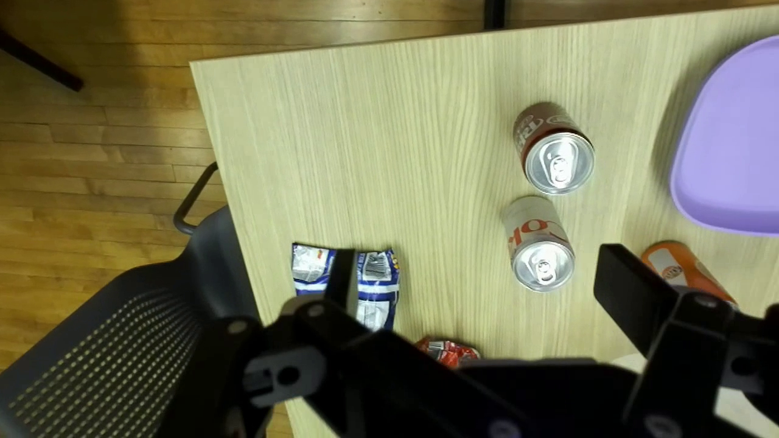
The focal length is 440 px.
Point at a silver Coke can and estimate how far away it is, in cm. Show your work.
Pixel: (539, 244)
Opposite edges: (509, 254), (565, 233)
Size in the image = √((565 - 509)² + (254 - 233)²) = 60 px
Real size ≈ 5.4 cm
Depth = focal length · real size / size in the image = 440 · 5.4 / 60 = 39.6 cm
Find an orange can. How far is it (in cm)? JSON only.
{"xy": [669, 257], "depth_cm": 45.7}
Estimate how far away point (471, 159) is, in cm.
47.6
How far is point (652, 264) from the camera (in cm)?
46.8
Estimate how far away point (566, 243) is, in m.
0.399
